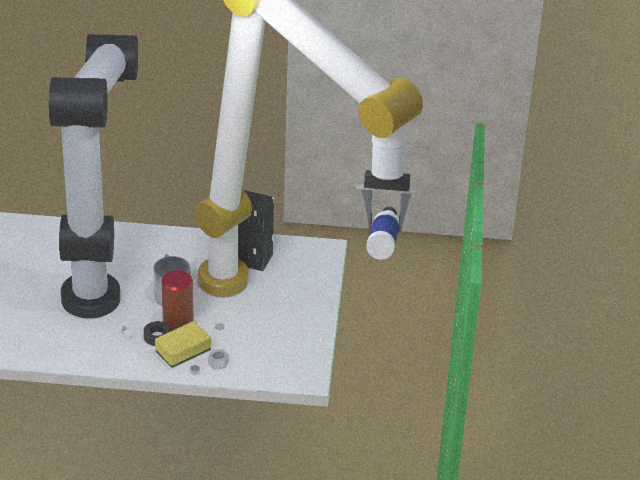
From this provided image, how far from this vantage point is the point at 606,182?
5481 millimetres

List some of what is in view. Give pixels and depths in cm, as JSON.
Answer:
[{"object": "sponge", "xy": [182, 344], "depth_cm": 360.2}, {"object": "can", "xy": [177, 298], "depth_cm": 362.5}]

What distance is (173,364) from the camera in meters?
3.593

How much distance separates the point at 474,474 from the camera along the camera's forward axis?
14.665 feet

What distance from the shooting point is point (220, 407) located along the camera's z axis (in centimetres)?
463.1

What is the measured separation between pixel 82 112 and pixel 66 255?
1.194ft

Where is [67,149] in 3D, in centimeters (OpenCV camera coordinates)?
(-50.9, -18.2, 347.5)

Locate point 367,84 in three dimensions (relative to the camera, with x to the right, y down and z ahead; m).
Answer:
(0.089, -0.292, 3.241)

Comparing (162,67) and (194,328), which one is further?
(162,67)

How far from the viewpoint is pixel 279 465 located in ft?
14.670

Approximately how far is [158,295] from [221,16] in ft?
8.577

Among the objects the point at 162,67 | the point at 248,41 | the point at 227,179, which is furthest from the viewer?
the point at 162,67

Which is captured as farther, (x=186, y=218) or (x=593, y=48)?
(x=593, y=48)

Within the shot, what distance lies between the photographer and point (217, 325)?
3.704 m

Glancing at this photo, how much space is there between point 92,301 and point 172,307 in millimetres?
187

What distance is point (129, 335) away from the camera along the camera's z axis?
3657mm

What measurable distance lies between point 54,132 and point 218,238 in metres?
2.026

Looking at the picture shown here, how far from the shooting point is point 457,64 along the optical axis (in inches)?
191.21
